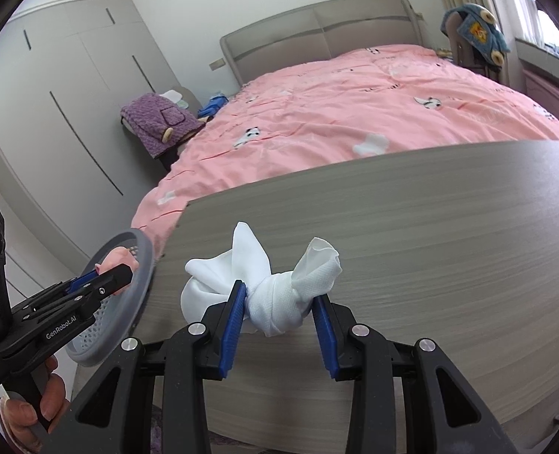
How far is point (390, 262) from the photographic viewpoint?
6.78 inches

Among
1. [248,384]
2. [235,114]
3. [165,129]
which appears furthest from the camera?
[165,129]

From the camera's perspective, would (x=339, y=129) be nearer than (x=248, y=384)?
No

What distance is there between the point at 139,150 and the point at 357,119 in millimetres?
1668

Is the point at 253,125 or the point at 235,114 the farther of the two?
the point at 235,114

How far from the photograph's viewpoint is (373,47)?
4.682 feet

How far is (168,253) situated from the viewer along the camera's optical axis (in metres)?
0.301

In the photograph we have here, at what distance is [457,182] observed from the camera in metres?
0.190

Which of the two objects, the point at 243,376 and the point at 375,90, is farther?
the point at 375,90

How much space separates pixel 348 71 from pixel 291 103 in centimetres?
46.2

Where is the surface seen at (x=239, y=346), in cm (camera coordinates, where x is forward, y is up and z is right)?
(17.2, -10.0, -3.4)

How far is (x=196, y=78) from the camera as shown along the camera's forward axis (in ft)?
6.652

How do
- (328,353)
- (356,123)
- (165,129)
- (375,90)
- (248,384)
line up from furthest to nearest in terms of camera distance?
1. (165,129)
2. (375,90)
3. (356,123)
4. (248,384)
5. (328,353)

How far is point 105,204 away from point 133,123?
561 mm

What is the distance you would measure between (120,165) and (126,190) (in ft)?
0.646

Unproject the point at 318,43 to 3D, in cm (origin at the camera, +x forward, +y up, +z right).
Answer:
(153.5, 164.7, 34.8)

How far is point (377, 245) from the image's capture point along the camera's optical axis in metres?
0.187

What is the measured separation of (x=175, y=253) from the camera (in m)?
0.294

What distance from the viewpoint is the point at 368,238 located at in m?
0.196

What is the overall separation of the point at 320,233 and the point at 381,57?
169.5 centimetres

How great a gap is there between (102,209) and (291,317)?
1541mm

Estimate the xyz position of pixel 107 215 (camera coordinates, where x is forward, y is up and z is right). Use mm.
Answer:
(1173, 77, -1112)

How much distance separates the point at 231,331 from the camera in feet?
0.263
